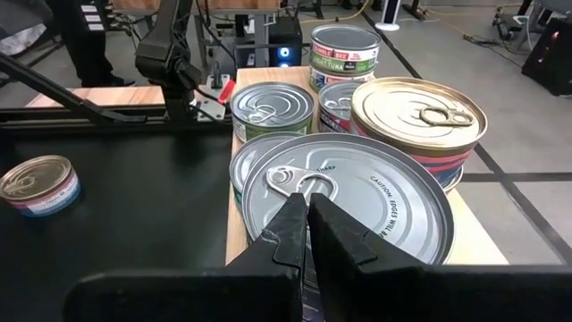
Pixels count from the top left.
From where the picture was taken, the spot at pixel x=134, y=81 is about 93.6 inches away.
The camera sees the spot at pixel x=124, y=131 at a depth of 22.0 inches.
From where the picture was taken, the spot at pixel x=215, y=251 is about 14.5 inches away.
